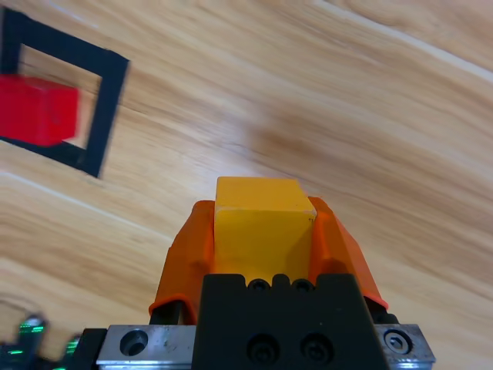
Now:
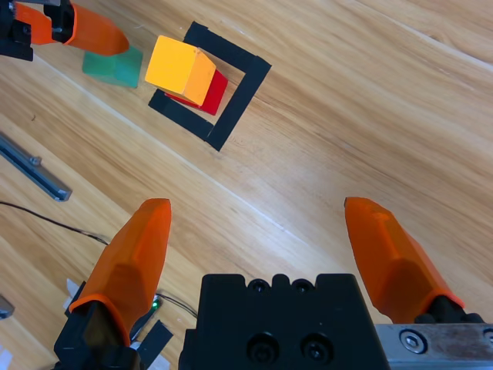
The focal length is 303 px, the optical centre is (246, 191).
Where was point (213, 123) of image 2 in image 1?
[82, 146]
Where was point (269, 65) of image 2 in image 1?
[126, 60]
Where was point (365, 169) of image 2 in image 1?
[270, 173]
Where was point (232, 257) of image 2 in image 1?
[151, 286]
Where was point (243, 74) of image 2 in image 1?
[99, 77]
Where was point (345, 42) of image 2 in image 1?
[215, 16]
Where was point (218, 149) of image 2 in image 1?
[96, 176]
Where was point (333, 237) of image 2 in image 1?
hidden
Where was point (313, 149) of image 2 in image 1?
[207, 160]
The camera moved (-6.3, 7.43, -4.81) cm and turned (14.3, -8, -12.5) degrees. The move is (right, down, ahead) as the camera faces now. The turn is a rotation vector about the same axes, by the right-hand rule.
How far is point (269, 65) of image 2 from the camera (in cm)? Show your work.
In image 1: (126, 60)
Lens distortion: small
Corrected for the turn = (126, 60) rotated by (-14.3, 8, 12.5) degrees = (199, 130)
Disparity in x = 199 - 269 = -70 px
Pixels from centre = 199 - 246 = -47 px
Depth = (focal length * move right - pixels from centre * move ahead) / disparity = (303 * (-6.3) - (-47) * (-4.81)) / (-70) = (-1908.9 - 226.07) / (-70) = -2134.97 / (-70) = 30.5 cm
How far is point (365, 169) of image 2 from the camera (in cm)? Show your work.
In image 1: (270, 173)
Lens distortion: small
Corrected for the turn = (270, 173) rotated by (-14.3, 8, 12.5) degrees = (309, 260)
Disparity in y = 260 - 169 = 91 px
Pixels from centre = 260 - 191 = 69 px
Depth = (focal length * move down - pixels from centre * move ahead) / disparity = (303 * 7.43 - 69 * (-4.81)) / 91 = (2251.29 - (-331.89)) / 91 = 2583.18 / 91 = 28.4 cm
